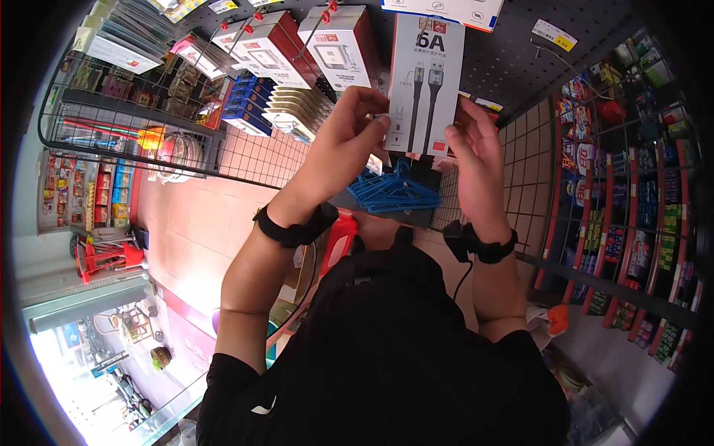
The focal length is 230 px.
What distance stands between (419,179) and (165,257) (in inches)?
105.32

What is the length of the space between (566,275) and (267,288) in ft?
5.879

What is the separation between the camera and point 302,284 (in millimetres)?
807

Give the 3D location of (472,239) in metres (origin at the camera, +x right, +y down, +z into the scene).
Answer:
(0.154, 0.021, 0.289)

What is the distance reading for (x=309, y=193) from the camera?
0.229 metres

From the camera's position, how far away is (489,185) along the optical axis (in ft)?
0.728

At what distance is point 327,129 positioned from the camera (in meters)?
0.215

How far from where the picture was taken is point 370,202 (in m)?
1.255

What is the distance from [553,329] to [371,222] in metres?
1.440

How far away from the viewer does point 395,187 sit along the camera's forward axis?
1218 millimetres

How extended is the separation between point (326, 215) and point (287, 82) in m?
0.299

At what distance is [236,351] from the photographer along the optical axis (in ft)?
0.779

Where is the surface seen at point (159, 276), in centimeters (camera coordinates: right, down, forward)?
(-243.6, 63.9, 190.1)

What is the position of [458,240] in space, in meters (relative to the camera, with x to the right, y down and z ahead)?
(0.134, 0.023, 0.295)

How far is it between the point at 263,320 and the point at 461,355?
0.515m

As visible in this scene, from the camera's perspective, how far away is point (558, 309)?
36.79 inches

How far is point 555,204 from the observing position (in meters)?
1.110

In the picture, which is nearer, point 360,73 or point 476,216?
point 476,216

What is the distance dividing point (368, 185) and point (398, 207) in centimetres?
21.0
